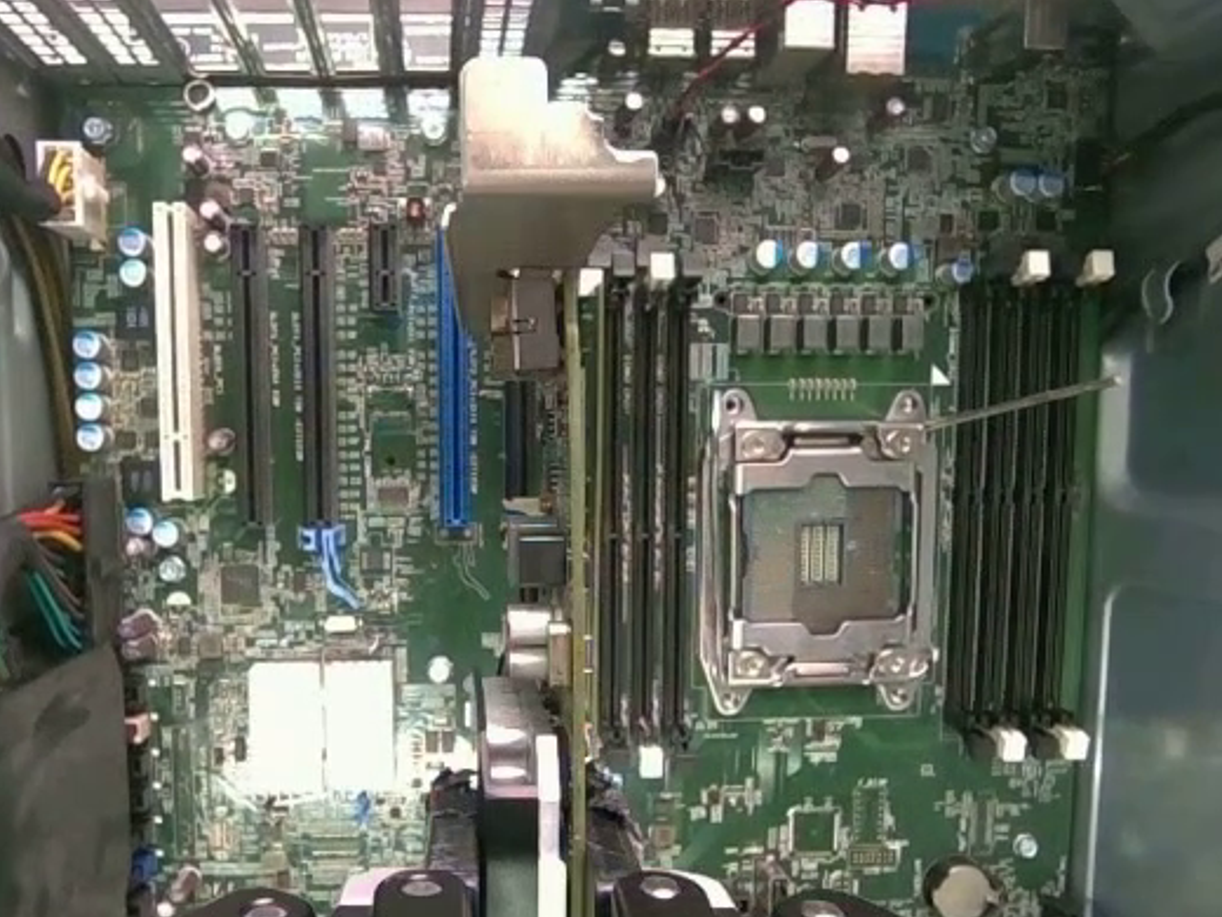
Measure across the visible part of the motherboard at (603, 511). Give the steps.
True span ≈ 30.1 cm
Endpoints: (126, 523), (1084, 499)
Span in pixels = √((1084 − 126)² + (523 − 499)²) = 958 px
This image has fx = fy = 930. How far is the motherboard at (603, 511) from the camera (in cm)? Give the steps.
Distance = focal length × true span ÷ span in pixels = 930 × 30.1 ÷ 958 = 29.2 cm
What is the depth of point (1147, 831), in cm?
27.8
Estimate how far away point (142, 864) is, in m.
0.29
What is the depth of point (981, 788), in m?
0.30
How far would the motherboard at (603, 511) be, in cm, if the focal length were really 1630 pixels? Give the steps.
Distance = focal length × true span ÷ span in pixels = 1630 × 30.1 ÷ 958 = 51.2 cm
